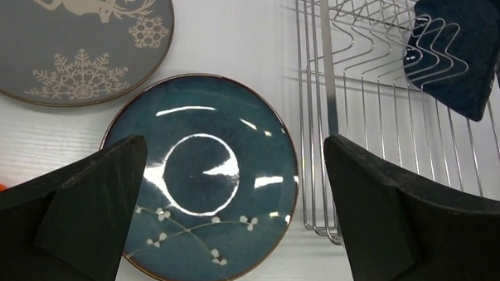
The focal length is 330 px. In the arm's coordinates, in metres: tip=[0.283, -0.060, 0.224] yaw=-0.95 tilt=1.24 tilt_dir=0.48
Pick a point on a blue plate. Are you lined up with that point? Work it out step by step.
Blue plate: pixel (215, 209)
Going straight down, the gripper lands at: (162, 178)
Gap right in the image ≈ 0.058 m
Gap up in the image ≈ -0.029 m
Image right, in the arm's axes = (cos(yaw), sin(yaw)) = (cos(-0.95), sin(-0.95)) = (0.582, -0.813)
Image up, in the arm's axes = (-sin(yaw), cos(yaw)) = (0.813, 0.582)
Move = gap right × image right + gap up × image up = 0.058 × (0.582, -0.813) + (-0.029) × (0.813, 0.582) = (0.010, -0.064) m
Goal = tip + move = (0.283, -0.060) + (0.010, -0.064) = (0.293, -0.124) m
Distance to move = √(0.010² + (-0.064)²) = 0.065 m
Lined up (within 0.02 m)? 0.065 ≥ 0.02, so no
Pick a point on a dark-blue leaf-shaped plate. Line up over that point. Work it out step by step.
Dark-blue leaf-shaped plate: pixel (458, 39)
Going straight down, the gripper lands at: (162, 178)
Gap right in the image ≈ 0.380 m
Gap up in the image ≈ 0.198 m
Image right, in the arm's axes = (cos(yaw), sin(yaw)) = (cos(-0.95), sin(-0.95)) = (0.582, -0.813)
Image up, in the arm's axes = (-sin(yaw), cos(yaw)) = (0.813, 0.582)
Move = gap right × image right + gap up × image up = 0.380 × (0.582, -0.813) + 0.198 × (0.813, 0.582) = (0.382, -0.194) m
Goal = tip + move = (0.283, -0.060) + (0.382, -0.194) = (0.665, -0.254) m
Distance to move = √(0.382² + (-0.194)²) = 0.428 m
Lined up before moving (within 0.02 m)? 0.428 ≥ 0.02, so no
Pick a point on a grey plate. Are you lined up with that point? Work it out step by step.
Grey plate: pixel (76, 10)
Going straight down, the gripper lands at: (162, 178)
Gap right in the image ≈ -0.104 m
Gap up in the image ≈ 0.170 m
Image right, in the arm's axes = (cos(yaw), sin(yaw)) = (cos(-0.95), sin(-0.95)) = (0.582, -0.813)
Image up, in the arm's axes = (-sin(yaw), cos(yaw)) = (0.813, 0.582)
Move = gap right × image right + gap up × image up = -0.104 × (0.582, -0.813) + 0.170 × (0.813, 0.582) = (0.078, 0.183) m
Goal = tip + move = (0.283, -0.060) + (0.078, 0.183) = (0.361, 0.123) m
Distance to move = √(0.078² + 0.183²) = 0.199 m
Lined up (within 0.02 m)? 0.199 ≥ 0.02, so no
